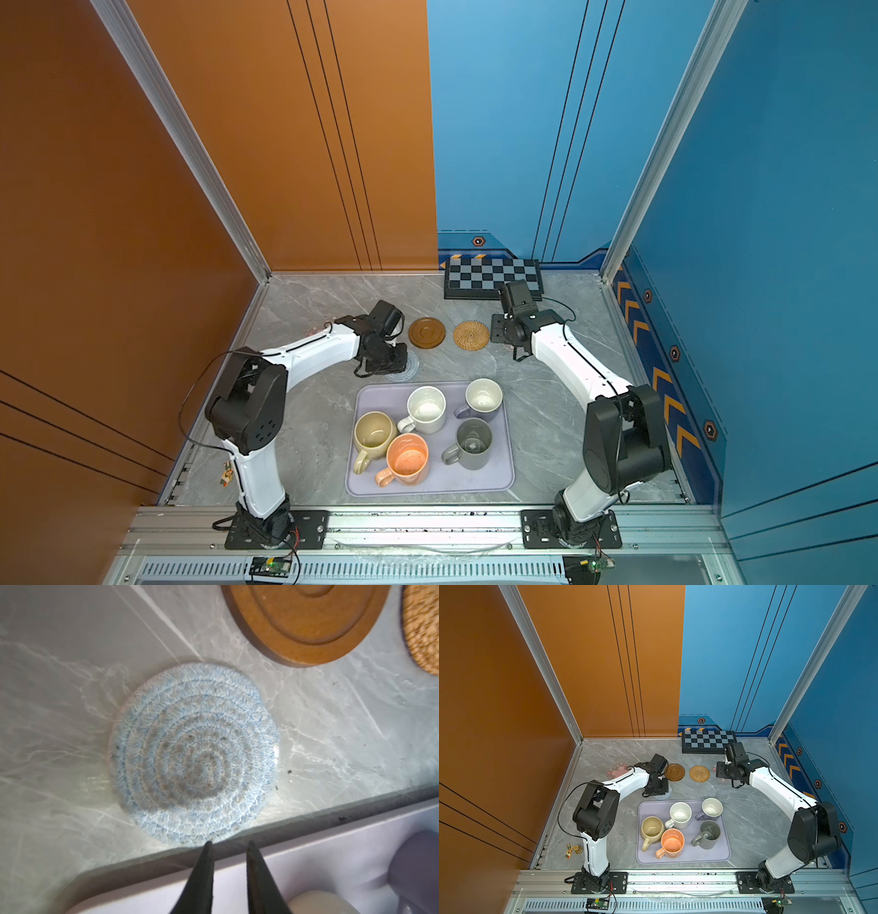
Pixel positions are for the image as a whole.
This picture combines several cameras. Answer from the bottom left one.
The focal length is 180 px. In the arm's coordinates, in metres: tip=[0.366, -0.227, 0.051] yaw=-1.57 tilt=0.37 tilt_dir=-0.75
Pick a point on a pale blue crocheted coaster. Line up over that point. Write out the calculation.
Pale blue crocheted coaster: at (193, 753)
Spot straight below the gripper: (216, 816)
Gap right in the image ≈ -0.014 m
Gap up in the image ≈ 0.043 m
Image right, in the arm's axes = (cos(yaw), sin(yaw)) = (cos(-1.57), sin(-1.57)) = (0.001, -1.000)
Image up, in the arm's axes = (-sin(yaw), cos(yaw)) = (1.000, 0.001)
Move = gap right × image right + gap up × image up = -0.014 × (0.001, -1.000) + 0.043 × (1.000, 0.001) = (0.043, 0.014) m
Goal = tip + move = (0.366, -0.227) + (0.043, 0.014) = (0.409, -0.213) m
Distance to move = √(0.043² + 0.014²) = 0.045 m
Lined up to begin with (within 0.02 m)? 0.045 ≥ 0.02, so no
